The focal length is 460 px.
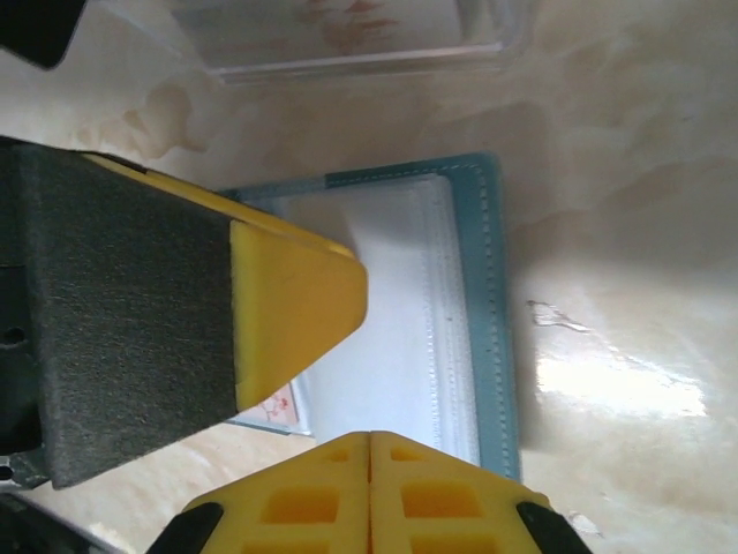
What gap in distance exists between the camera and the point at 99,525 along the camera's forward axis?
1.056 ft

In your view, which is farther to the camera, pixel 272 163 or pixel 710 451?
pixel 272 163

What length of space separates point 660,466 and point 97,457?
5.61 inches

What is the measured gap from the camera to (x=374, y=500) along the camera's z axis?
0.211 feet

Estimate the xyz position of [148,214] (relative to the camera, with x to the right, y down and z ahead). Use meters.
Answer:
(-0.036, -0.011, 0.073)

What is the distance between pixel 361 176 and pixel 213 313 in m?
0.079

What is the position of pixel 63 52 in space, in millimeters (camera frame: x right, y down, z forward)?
(-81, -61, 119)

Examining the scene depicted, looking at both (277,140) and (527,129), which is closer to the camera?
(527,129)

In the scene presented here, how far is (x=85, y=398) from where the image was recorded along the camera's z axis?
7.5cm

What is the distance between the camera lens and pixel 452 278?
121 millimetres

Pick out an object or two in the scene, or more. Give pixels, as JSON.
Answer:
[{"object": "clear box", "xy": [347, 39]}]

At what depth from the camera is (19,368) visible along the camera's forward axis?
7.8 centimetres

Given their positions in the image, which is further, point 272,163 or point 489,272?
point 272,163

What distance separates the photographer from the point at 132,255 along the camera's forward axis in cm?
7.3

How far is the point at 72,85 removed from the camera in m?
0.198

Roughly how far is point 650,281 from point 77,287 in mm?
128

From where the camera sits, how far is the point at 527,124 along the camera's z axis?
4.70 inches

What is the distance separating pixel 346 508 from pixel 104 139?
200 millimetres
